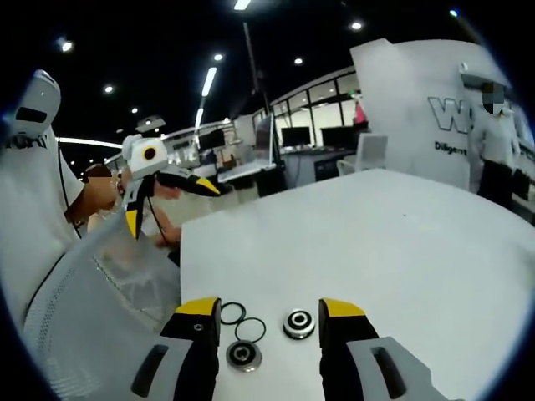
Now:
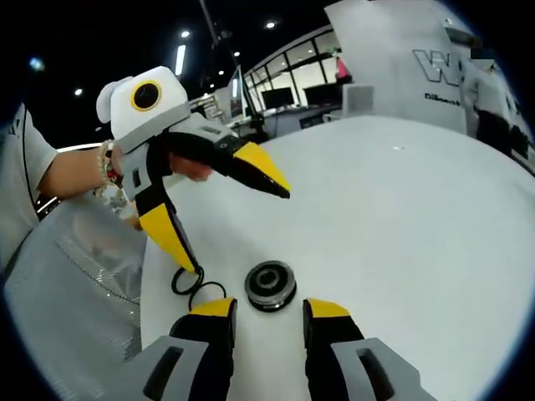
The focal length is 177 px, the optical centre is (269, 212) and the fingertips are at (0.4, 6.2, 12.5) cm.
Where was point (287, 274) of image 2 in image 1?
[311, 317]
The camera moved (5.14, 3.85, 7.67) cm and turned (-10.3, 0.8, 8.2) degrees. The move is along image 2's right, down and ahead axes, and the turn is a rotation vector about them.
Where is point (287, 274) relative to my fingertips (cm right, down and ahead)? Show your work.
Same point in image 1: (311, 317)
Lens distortion: too large to triangulate
Estimated depth: about 13.3 cm
Right of the camera: about 1.4 cm
Down from the camera: about 4.9 cm
From the fingertips = (right, down, depth) - fingertips = (1.4, 4.9, 13.3) - (0.4, 6.2, 12.5) = (1.0, -1.3, 0.8) cm
Is that point where the fingertips would close? maybe
